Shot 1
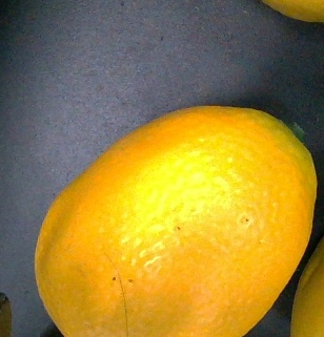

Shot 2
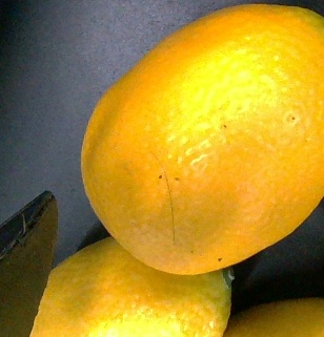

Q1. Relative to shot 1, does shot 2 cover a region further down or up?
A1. Down.

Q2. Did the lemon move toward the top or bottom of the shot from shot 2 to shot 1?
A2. Bottom.

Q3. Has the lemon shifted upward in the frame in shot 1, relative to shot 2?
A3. No.

